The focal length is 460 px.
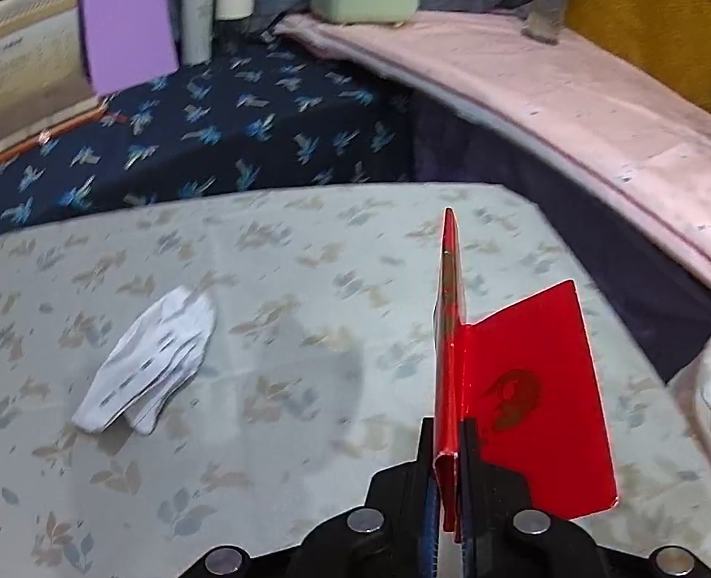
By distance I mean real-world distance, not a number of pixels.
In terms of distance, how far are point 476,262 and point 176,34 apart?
0.759m

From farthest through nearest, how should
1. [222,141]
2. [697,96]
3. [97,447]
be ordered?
[697,96] → [222,141] → [97,447]

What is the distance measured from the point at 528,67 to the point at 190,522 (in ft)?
2.742

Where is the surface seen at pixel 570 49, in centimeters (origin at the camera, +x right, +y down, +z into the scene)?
(49.6, -60.1, 93.6)

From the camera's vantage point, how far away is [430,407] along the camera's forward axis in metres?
0.273

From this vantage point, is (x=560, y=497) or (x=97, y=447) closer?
(x=560, y=497)

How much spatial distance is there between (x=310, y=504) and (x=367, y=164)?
26.33 inches

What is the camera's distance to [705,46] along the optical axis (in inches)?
28.47

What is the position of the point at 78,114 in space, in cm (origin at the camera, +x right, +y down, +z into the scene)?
(-44.2, -26.5, 58.4)

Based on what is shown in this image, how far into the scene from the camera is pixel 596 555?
0.192 feet

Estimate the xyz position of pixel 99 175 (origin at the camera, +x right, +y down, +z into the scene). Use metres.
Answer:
(-0.323, -0.139, 0.496)

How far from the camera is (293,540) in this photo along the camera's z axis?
0.693ft

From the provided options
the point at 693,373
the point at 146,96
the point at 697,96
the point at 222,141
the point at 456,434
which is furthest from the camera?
the point at 697,96

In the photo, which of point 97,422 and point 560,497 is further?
point 97,422

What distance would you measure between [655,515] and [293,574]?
0.260 m

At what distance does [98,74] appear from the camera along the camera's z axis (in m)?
0.655

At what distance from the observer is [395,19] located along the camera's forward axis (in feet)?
2.622

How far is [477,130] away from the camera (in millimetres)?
722

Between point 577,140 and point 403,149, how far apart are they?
0.394m

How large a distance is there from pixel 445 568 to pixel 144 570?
160 mm

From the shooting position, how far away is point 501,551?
68mm

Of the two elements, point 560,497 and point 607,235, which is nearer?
point 560,497

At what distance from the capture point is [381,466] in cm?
24.5
